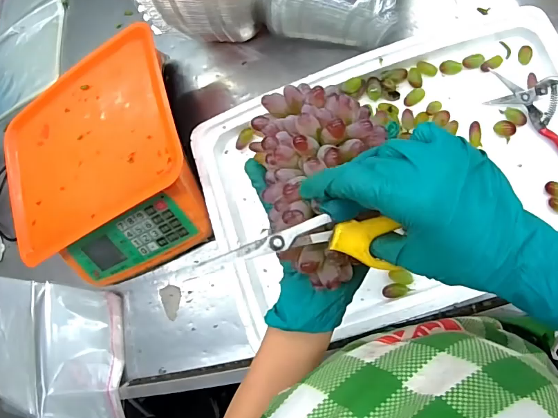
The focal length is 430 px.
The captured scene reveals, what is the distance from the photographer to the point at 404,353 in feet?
0.717

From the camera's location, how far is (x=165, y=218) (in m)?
0.518

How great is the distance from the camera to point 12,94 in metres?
0.761

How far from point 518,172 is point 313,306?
0.987ft

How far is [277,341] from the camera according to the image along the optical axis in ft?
1.073

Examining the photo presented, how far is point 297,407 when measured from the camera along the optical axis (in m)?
0.209

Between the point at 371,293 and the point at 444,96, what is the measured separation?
24.9 cm

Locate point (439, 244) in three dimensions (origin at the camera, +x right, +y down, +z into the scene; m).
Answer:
(0.077, 0.016, 0.194)

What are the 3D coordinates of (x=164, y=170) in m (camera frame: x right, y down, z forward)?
(-0.128, -0.045, 0.460)

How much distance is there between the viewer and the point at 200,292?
1.857 ft

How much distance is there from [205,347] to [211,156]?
256mm

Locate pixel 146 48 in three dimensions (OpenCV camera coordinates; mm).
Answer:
(-167, -200, 484)

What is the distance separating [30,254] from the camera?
525 mm

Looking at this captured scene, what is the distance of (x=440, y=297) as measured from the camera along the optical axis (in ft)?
1.361

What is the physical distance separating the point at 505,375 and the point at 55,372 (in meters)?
0.711

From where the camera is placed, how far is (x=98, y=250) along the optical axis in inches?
21.73
